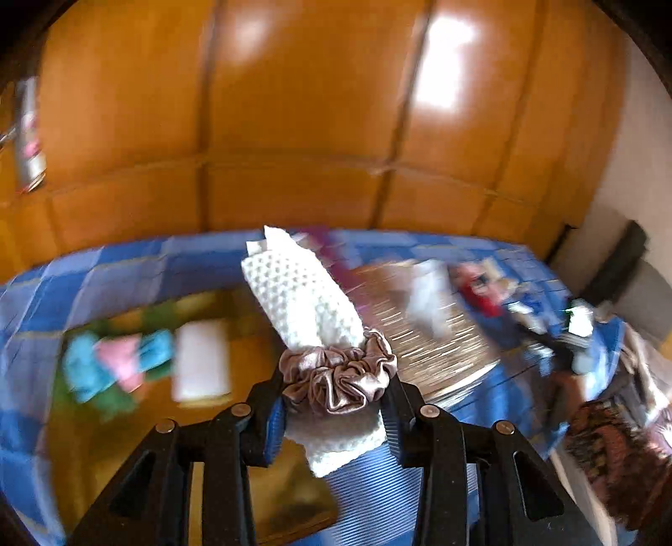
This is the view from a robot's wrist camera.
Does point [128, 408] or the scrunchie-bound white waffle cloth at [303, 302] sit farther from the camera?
point [128, 408]
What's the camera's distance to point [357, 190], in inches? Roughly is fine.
21 inches
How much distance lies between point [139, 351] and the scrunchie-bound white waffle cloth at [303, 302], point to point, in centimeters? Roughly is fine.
25 centimeters
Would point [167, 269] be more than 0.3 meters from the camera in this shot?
yes
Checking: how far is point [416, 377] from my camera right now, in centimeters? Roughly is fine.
19 centimeters
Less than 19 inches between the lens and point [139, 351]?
yes
